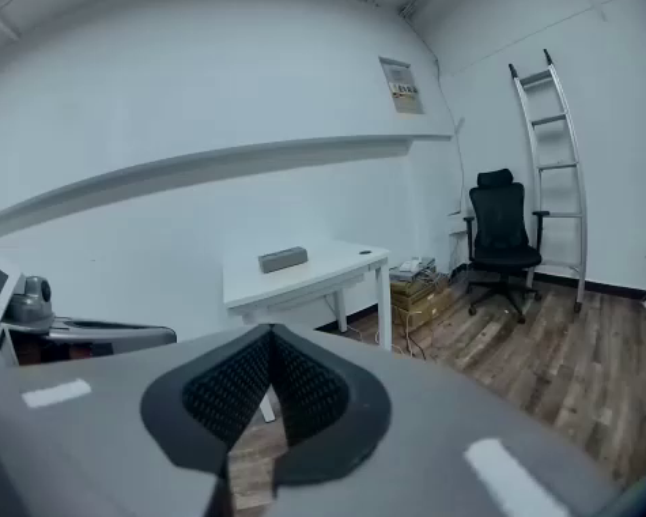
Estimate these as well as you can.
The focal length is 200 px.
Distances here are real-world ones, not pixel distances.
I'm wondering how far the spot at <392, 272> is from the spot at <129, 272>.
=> Somewhere around 203.0 centimetres.
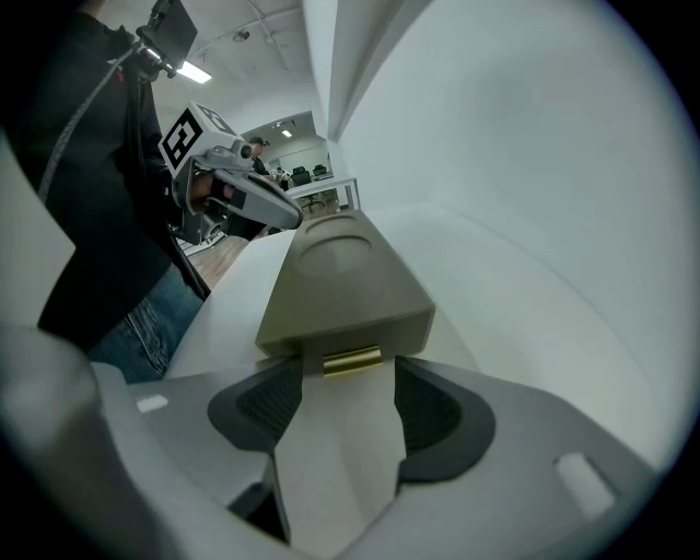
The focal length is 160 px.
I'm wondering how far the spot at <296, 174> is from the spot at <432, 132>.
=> Somewhere around 397.9 centimetres.
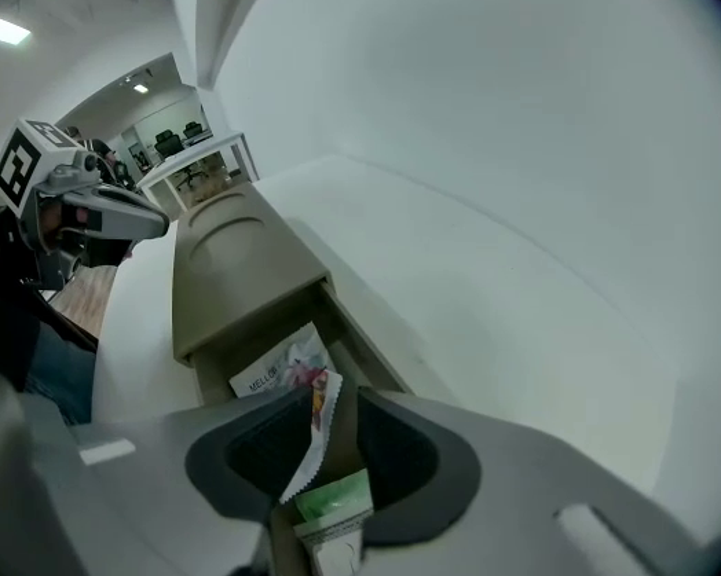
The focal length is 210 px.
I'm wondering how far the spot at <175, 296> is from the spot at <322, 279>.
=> Somewhere around 12.4 centimetres.
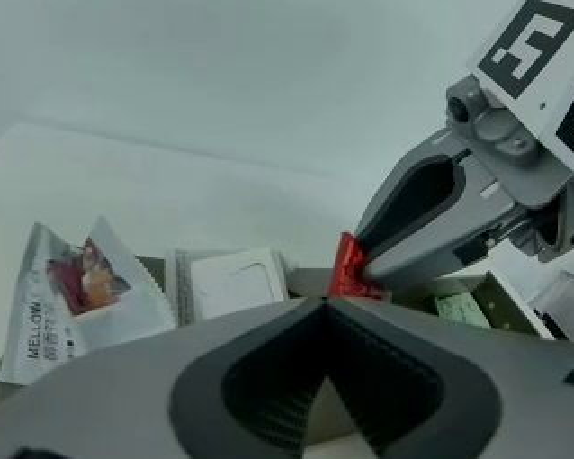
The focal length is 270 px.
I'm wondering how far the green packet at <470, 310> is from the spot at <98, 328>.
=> Somewhere around 37.4 centimetres.
